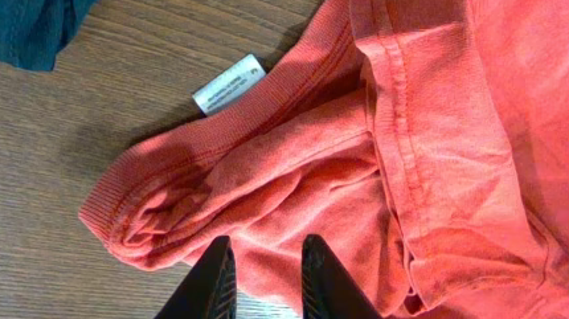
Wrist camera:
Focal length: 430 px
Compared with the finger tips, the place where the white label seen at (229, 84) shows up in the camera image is higher.
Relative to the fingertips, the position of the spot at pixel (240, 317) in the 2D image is lower.
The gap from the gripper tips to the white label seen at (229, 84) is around 11.1 cm.
